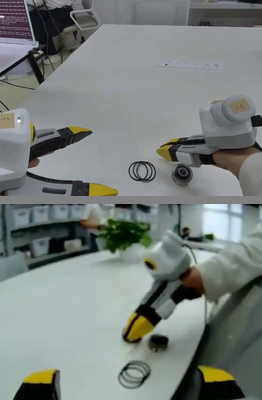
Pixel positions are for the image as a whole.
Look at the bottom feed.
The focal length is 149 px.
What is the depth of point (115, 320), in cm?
38.0
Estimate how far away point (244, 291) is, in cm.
26.4
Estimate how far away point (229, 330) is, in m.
0.239
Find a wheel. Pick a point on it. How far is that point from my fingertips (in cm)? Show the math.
Where the fingertips would meet: at (128, 371), depth ≈ 11.6 cm
Wheel: at (159, 342), depth ≈ 27.5 cm
Forward = object depth − fingertip depth = 27.5 − 11.6 = 15.9 cm
Right of the fingertips ≈ 6.4 cm
Down from the fingertips ≈ 2.0 cm
Distance = √(forward² + right² + down²) = √(15.9² + 6.4² + 2.0²) = 17.3 cm
